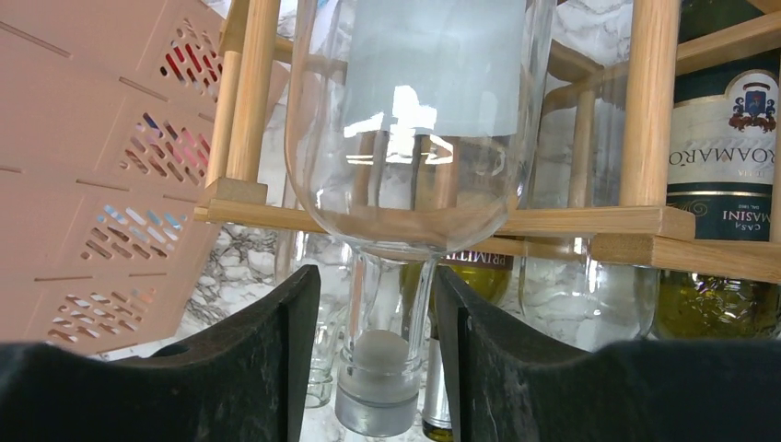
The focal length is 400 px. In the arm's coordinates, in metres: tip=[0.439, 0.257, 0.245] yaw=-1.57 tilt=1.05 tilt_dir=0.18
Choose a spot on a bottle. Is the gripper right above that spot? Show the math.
Bottle: pixel (414, 138)
Where the gripper would land: (378, 274)
Error right in the image ~ 0.021 m
Error up in the image ~ 0.042 m
Image right, in the arm's axes = (cos(yaw), sin(yaw)) = (cos(-1.57), sin(-1.57)) = (0.001, -1.000)
Image up, in the arm's axes = (-sin(yaw), cos(yaw)) = (1.000, 0.001)
Move = error right * image right + error up * image up = 0.021 * (0.001, -1.000) + 0.042 * (1.000, 0.001) = (0.042, -0.021) m
Goal = tip + move = (0.439, 0.257) + (0.042, -0.021) = (0.481, 0.236) m
Length of the move = sqrt(0.042**2 + (-0.021)**2) = 0.047 m
Lined up (within 0.02 m)? 0.047 >= 0.02, so no
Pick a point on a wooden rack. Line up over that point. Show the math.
Wooden rack: pixel (645, 221)
Where the gripper would land: (378, 274)
Error right in the image ~ 0.086 m
Error up in the image ~ 0.014 m
Image right, in the arm's axes = (cos(yaw), sin(yaw)) = (cos(-1.57), sin(-1.57)) = (0.001, -1.000)
Image up, in the arm's axes = (-sin(yaw), cos(yaw)) = (1.000, 0.001)
Move = error right * image right + error up * image up = 0.086 * (0.001, -1.000) + 0.014 * (1.000, 0.001) = (0.014, -0.086) m
Goal = tip + move = (0.439, 0.257) + (0.014, -0.086) = (0.453, 0.171) m
Length of the move = sqrt(0.014**2 + (-0.086)**2) = 0.087 m
Lined up before moving (within 0.02 m)? 0.087 >= 0.02, so no
